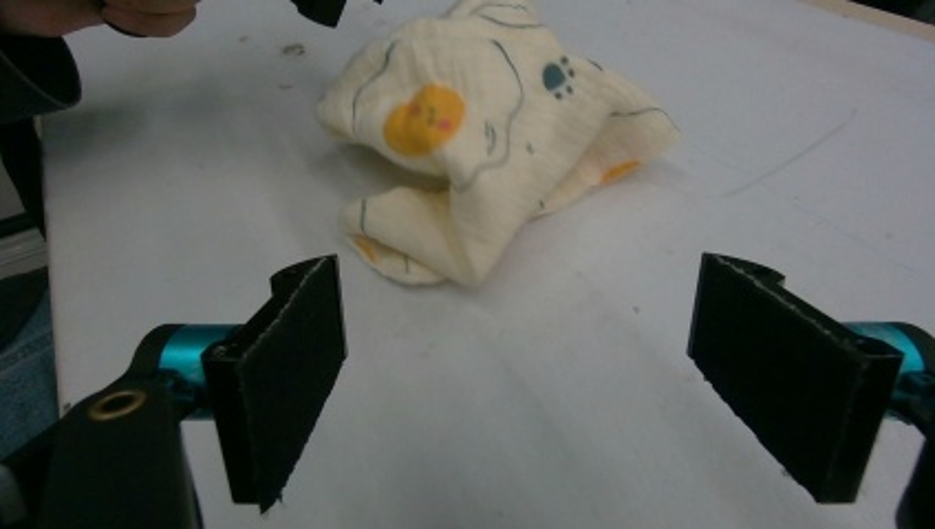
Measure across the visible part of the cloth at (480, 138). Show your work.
True size ≈ 9.7 cm
Edge pixels: (402, 29), (535, 215)
Size in pixels = √((535 − 402)² + (215 − 29)²) = 229 px
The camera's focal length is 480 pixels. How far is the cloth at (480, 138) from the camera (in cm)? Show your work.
Depth = focal length × true size / size in pixels = 480 × 9.7 / 229 = 20.3 cm
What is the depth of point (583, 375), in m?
0.169
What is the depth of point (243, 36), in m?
0.378
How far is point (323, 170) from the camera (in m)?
0.256
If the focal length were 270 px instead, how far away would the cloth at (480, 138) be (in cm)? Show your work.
Depth = focal length × true size / size in pixels = 270 × 9.7 / 229 = 11.4 cm
